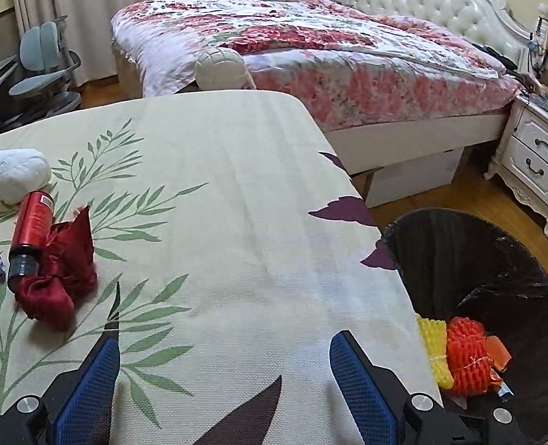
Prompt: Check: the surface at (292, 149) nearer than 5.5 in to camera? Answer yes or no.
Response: No.

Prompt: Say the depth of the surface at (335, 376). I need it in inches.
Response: Close to 4.4 in.

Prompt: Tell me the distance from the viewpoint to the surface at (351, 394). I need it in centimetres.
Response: Estimated at 9.6 cm.

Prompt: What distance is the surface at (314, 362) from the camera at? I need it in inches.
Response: 5.0 in or so.

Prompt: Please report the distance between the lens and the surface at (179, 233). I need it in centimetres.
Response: About 17.2 cm.

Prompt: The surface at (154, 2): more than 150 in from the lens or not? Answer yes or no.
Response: No.

